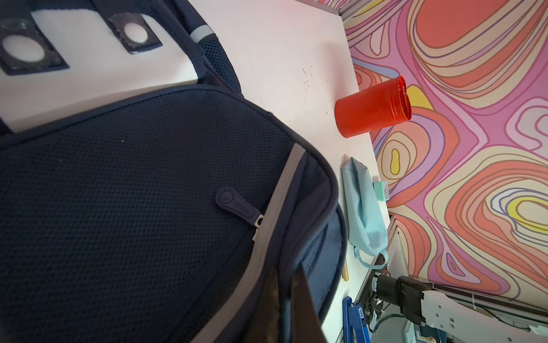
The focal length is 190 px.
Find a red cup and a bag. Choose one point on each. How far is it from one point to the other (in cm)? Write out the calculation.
Red cup: at (375, 109), depth ≈ 45.2 cm
Bag: at (132, 259), depth ≈ 9.3 cm
Offset across the image ≈ 35.2 cm
Depth offset = 45.2 − 9.3 = 35.9 cm
Total distance = √(offset across the image² + depth offset²) = √(35.2² + 35.9²) = 50.3 cm
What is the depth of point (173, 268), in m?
0.10
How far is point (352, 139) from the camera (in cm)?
58.4
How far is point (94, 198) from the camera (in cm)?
9.2
